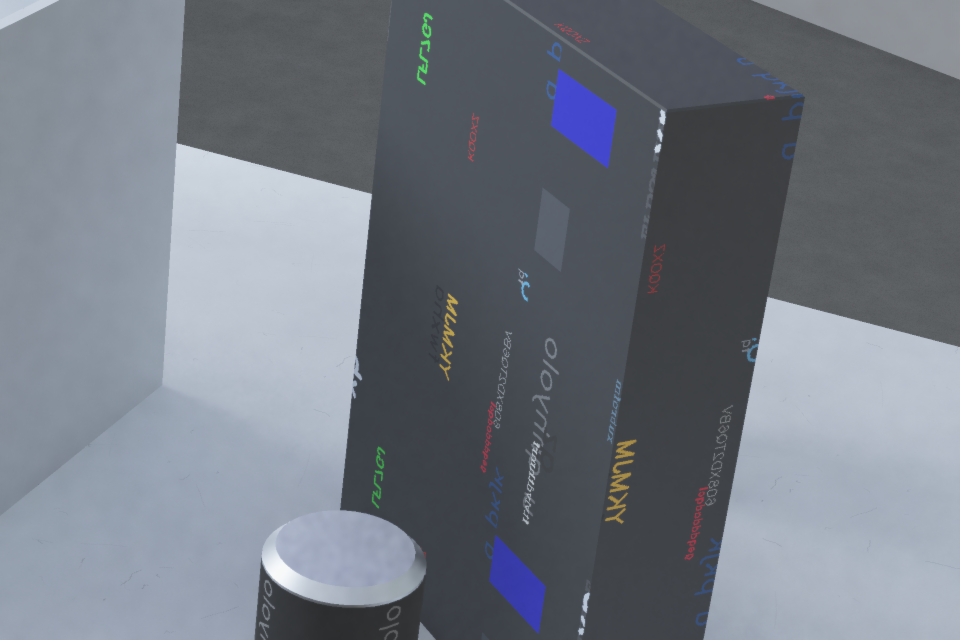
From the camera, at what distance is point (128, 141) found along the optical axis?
3.333 feet

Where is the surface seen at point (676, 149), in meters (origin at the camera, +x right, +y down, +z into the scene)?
(0.064, -0.055, 0.769)

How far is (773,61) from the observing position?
376.3 centimetres

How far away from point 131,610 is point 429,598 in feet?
0.391

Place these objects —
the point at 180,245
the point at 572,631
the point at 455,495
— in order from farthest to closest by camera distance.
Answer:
the point at 180,245, the point at 455,495, the point at 572,631

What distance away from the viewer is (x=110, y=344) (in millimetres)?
1053

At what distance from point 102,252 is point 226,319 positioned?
6.55 inches

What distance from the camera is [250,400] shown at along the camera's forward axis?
1.112 metres

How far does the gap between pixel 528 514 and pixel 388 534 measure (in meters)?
0.113

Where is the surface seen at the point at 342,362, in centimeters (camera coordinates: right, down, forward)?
(-6.7, 2.1, 115.5)

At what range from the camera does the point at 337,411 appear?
111.2 cm

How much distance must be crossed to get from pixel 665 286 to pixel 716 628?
23.9cm

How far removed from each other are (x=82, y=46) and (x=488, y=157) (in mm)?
194

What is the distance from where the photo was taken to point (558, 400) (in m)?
0.844

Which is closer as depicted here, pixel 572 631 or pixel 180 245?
pixel 572 631

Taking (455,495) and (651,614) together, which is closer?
(651,614)

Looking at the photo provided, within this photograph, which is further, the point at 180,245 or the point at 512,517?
the point at 180,245

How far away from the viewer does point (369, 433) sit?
98.1 centimetres

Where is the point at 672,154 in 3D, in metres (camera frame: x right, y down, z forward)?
(0.062, -0.054, 0.769)

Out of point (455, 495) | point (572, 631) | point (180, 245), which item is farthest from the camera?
point (180, 245)

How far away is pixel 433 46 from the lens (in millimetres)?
888

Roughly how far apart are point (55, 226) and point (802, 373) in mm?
410

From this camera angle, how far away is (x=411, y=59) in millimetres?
905
